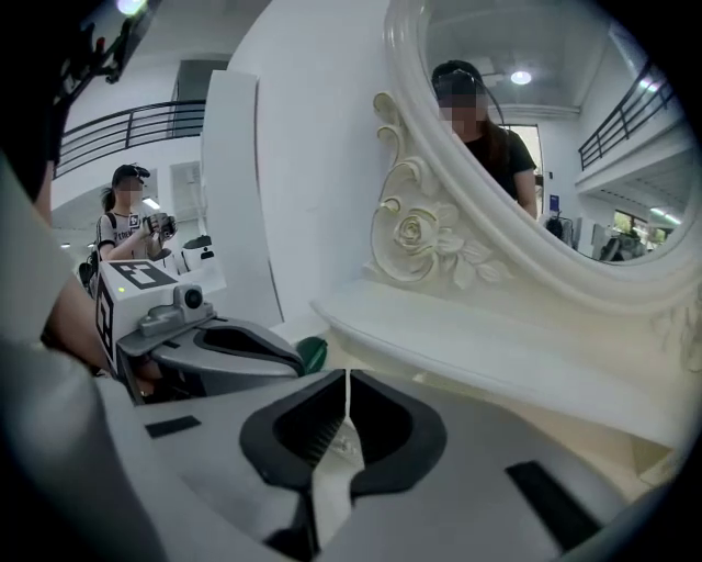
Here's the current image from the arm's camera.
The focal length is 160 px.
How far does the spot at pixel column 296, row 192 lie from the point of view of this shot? Around 47.5 cm.
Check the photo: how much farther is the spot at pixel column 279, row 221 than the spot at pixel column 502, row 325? By about 44.8 cm.
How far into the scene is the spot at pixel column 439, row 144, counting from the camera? The depth is 15.0 cm.
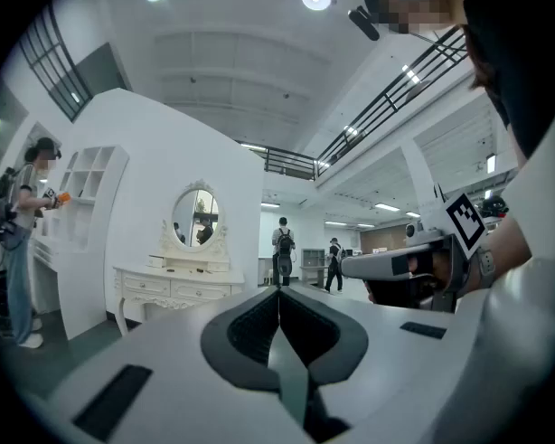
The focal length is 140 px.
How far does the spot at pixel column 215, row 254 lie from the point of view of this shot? Around 117.3 cm.
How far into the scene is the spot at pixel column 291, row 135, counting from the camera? The depth is 480.3 cm.
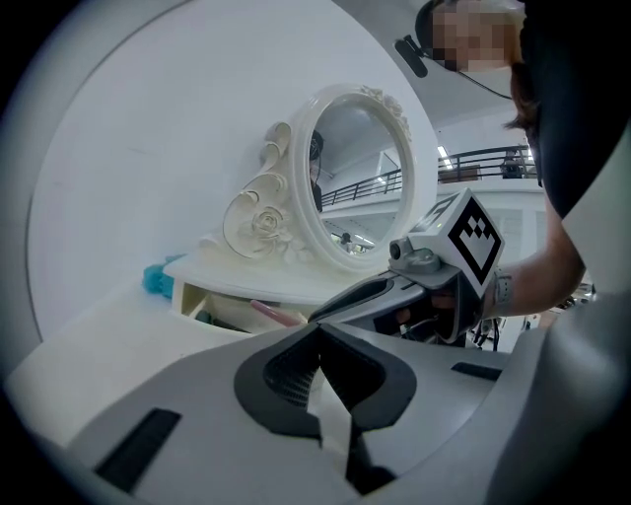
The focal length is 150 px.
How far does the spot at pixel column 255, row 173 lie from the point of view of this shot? Around 30.2 cm.
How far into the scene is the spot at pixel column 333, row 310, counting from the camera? The depth is 13.8 cm.
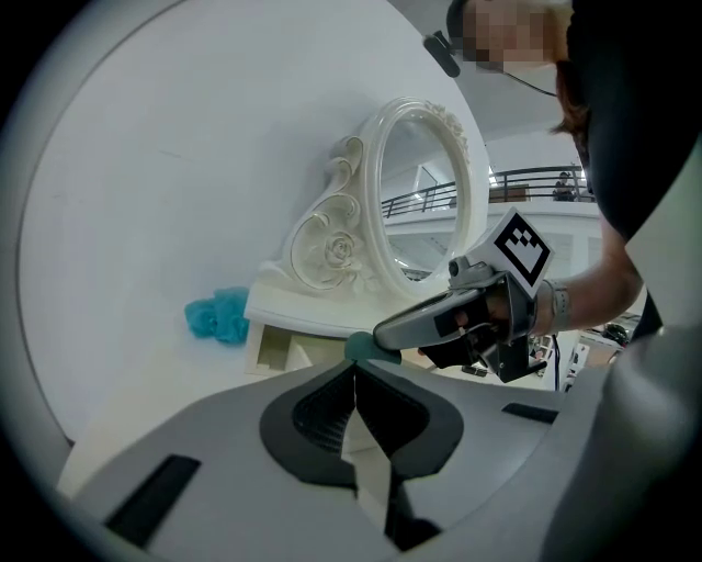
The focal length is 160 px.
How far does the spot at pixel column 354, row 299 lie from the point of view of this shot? Around 34.1 cm.
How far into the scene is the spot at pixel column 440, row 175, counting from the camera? The depth is 51.4 cm.
